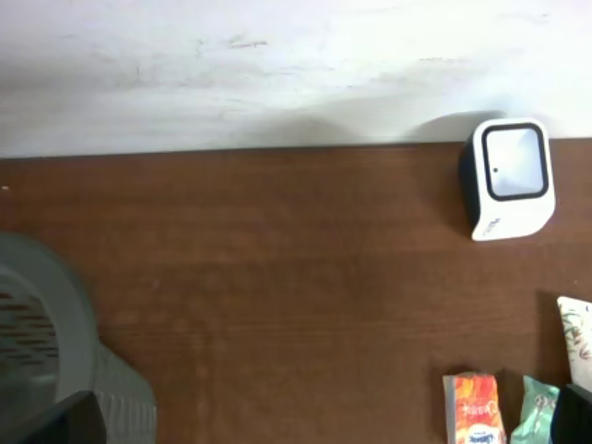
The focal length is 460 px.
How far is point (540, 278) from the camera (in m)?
0.549
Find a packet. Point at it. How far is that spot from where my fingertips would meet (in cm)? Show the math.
Where the fingertips would meet: pixel (325, 413), depth ≈ 9.5 cm
Packet: pixel (475, 427), depth ≈ 45.9 cm
Ahead = object depth - fingertip depth = 45.9 - 9.5 = 36.4 cm
Right of the fingertips ≈ 14.9 cm
Down from the fingertips ≈ 14.4 cm
Distance = √(ahead² + right² + down²) = √(36.4² + 14.9² + 14.4²) = 41.9 cm
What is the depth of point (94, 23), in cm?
39.3
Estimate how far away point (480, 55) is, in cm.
46.5
